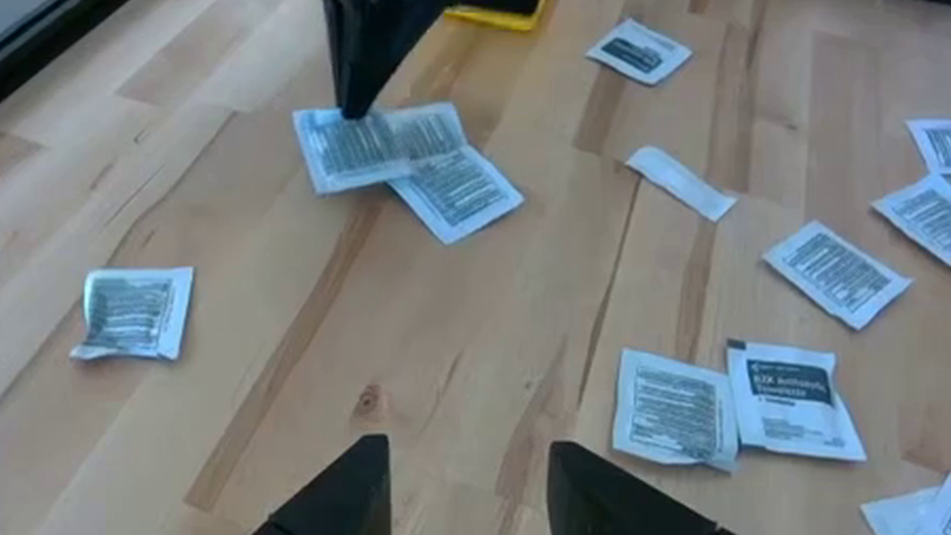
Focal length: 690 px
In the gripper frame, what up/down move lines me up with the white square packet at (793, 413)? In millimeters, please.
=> down by 69 mm
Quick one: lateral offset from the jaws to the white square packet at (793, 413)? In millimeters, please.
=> right by 149 mm
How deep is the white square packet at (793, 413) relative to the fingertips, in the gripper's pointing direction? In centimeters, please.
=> 16.6 cm
